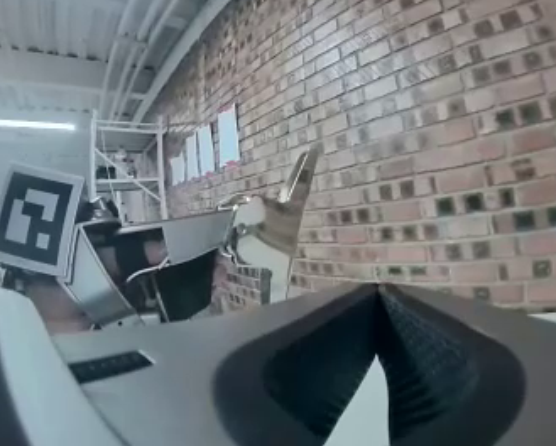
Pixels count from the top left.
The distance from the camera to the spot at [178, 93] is 190.5 cm.
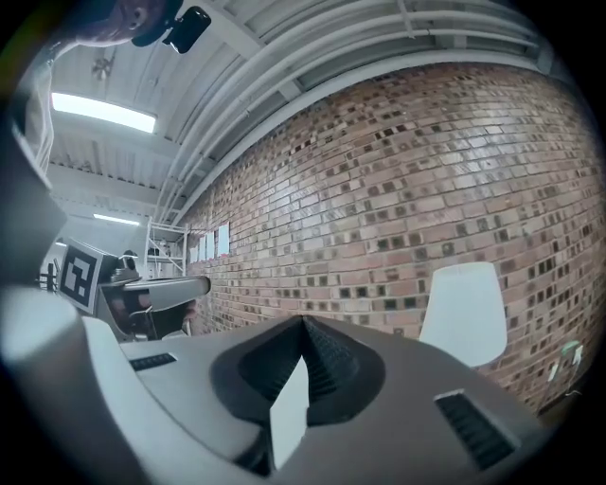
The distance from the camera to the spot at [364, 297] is 53.3 cm.
